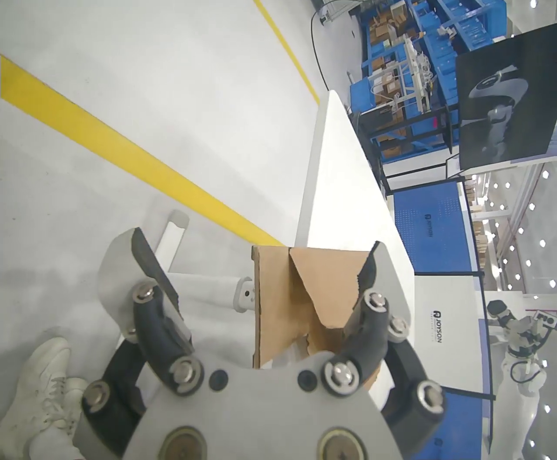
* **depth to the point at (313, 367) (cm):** 6.1
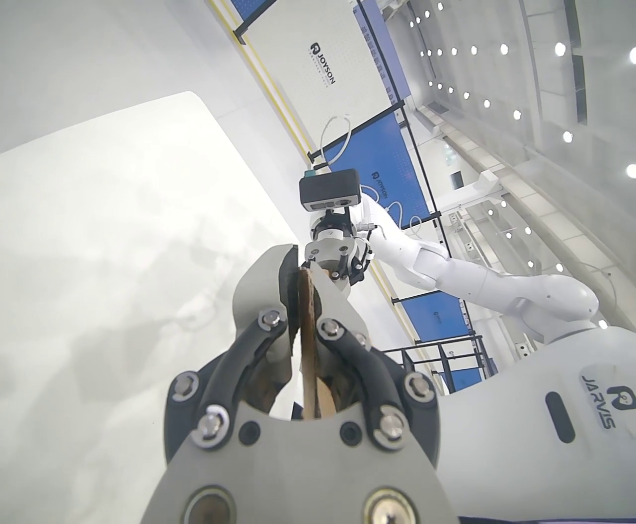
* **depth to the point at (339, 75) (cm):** 240.5
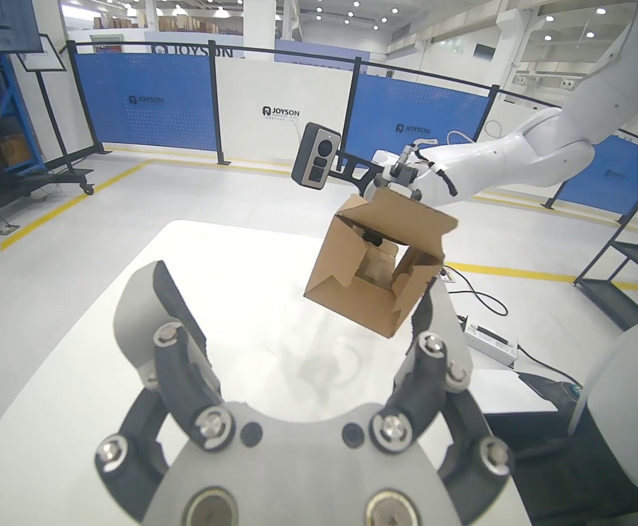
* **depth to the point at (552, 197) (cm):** 295.2
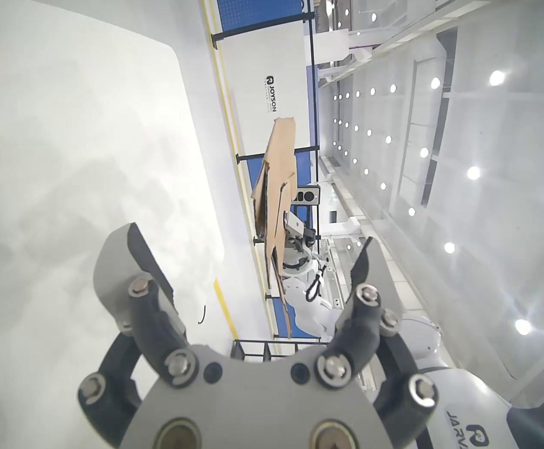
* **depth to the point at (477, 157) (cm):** 330.7
